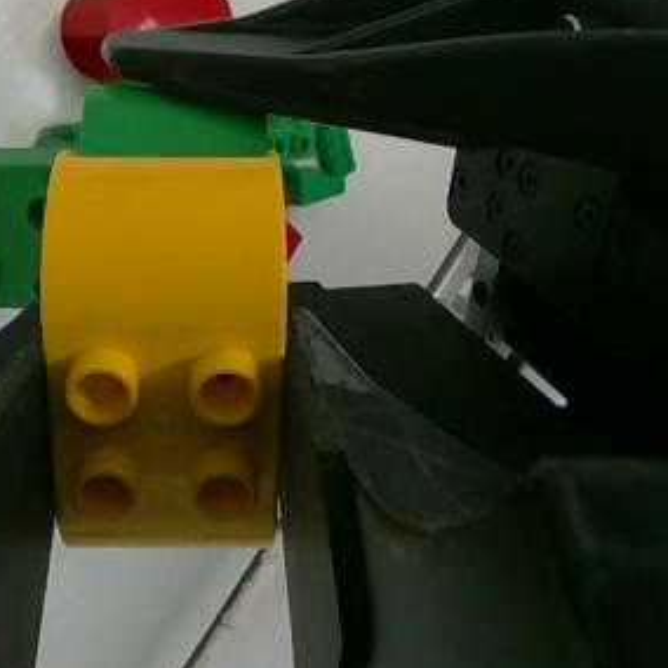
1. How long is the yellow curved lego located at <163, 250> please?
around 56 mm
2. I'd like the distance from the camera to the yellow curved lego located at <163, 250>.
around 122 mm
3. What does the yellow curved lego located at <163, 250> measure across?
around 32 mm
